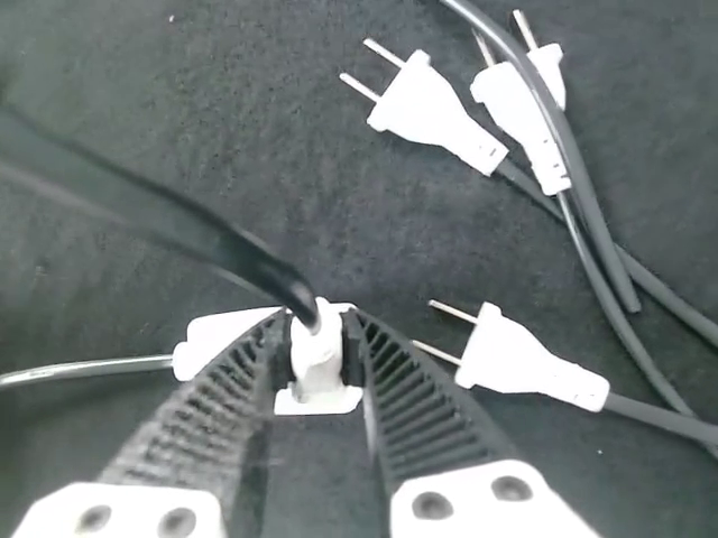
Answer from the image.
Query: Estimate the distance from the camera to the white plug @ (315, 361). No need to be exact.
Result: 117mm.
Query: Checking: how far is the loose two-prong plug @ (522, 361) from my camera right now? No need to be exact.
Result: 141mm.
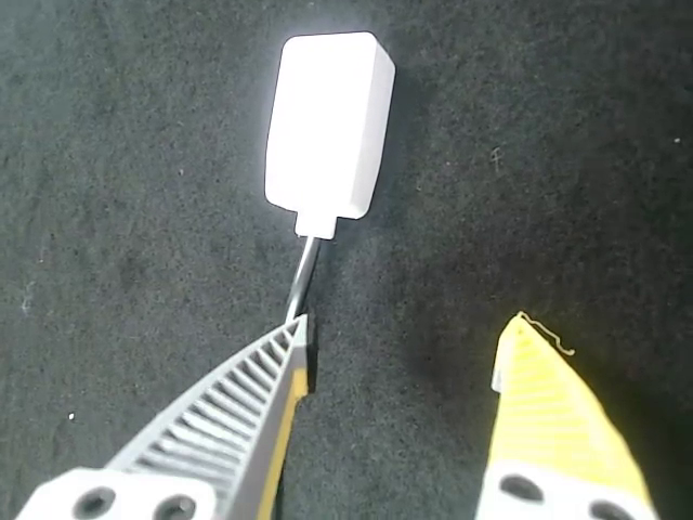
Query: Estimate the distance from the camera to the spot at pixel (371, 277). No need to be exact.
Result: 148mm.
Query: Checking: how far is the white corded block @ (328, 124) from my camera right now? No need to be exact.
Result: 137mm.
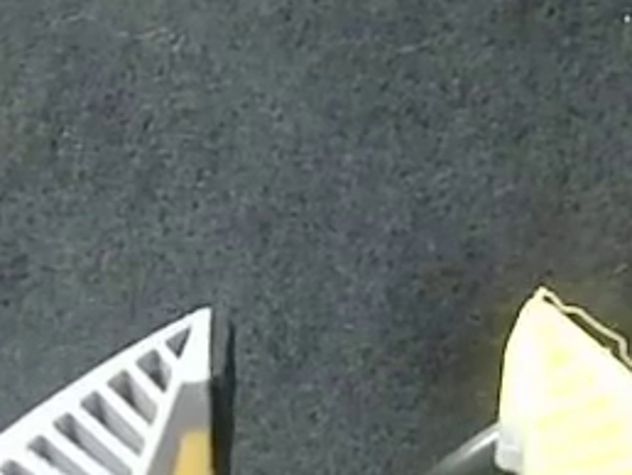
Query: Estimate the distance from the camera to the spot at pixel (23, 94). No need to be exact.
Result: 172mm.
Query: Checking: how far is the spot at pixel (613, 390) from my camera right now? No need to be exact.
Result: 111mm.
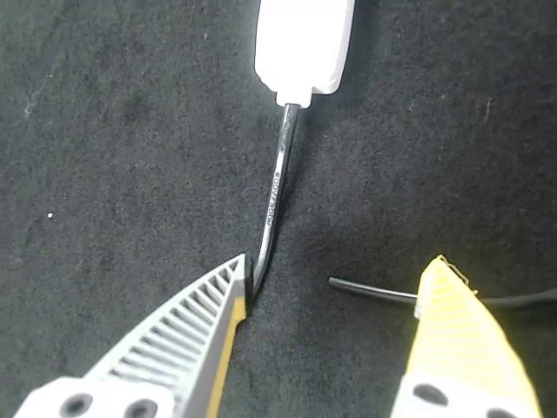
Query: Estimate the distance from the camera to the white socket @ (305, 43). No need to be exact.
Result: 134mm.
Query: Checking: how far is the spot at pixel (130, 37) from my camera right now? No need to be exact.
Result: 173mm.
